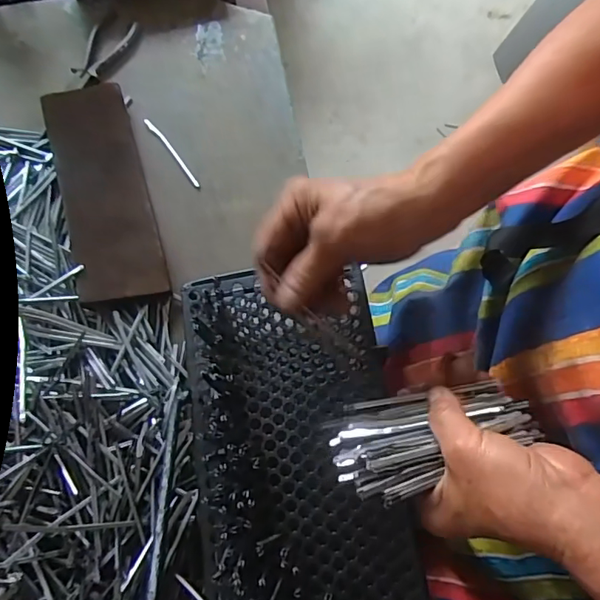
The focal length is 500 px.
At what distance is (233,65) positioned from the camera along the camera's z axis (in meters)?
0.569

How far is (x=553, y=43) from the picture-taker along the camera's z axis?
0.313 meters

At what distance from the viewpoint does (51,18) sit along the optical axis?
602mm

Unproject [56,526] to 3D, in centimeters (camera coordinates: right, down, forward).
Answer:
(-18.1, 16.8, 37.1)

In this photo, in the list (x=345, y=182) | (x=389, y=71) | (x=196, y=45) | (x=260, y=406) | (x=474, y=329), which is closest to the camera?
(x=345, y=182)

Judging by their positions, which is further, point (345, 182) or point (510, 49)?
point (510, 49)

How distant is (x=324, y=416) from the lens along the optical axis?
1.200 feet

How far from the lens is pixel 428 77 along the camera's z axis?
3.875ft

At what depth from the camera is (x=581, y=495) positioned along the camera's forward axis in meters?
0.250

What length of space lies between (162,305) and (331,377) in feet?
0.660

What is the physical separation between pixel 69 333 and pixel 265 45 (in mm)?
385

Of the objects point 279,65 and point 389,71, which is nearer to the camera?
point 279,65

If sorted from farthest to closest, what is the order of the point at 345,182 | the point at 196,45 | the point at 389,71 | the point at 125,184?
1. the point at 389,71
2. the point at 196,45
3. the point at 125,184
4. the point at 345,182

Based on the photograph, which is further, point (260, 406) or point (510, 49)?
point (510, 49)

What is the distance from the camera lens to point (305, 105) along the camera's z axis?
1130mm

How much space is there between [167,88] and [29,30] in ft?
0.629

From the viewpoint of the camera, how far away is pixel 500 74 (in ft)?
3.674

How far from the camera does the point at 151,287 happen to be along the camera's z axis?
0.477 meters

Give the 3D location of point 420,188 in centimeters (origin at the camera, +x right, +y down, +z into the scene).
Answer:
(7.1, -6.6, 29.7)

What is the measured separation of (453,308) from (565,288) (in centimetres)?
12.0

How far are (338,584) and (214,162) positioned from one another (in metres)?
0.408

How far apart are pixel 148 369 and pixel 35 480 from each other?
12.4cm

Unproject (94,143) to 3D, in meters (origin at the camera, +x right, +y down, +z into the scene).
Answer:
(-0.218, -0.166, 0.531)
